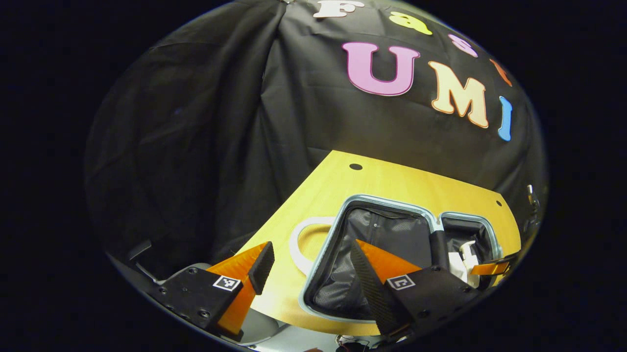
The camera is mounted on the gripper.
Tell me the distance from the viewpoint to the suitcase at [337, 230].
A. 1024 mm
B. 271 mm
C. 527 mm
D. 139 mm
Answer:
B.
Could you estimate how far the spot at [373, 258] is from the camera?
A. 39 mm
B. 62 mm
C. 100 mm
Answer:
C.
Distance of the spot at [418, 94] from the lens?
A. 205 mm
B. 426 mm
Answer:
B.
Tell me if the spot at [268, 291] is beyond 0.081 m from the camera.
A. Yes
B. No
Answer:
A.
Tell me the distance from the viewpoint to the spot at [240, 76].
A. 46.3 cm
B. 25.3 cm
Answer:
A.
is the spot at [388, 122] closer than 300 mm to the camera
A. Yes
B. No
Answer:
B.
